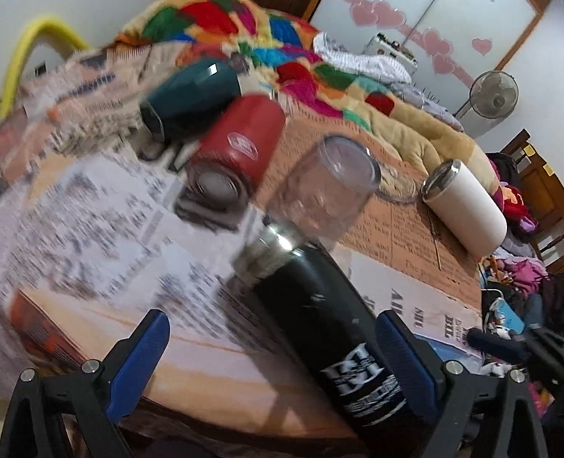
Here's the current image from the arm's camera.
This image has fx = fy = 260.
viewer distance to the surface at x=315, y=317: 0.14 m
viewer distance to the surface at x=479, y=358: 0.24 m
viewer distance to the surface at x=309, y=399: 0.16 m
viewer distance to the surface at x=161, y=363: 0.14 m
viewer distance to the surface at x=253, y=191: 0.19 m
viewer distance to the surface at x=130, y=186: 0.20 m
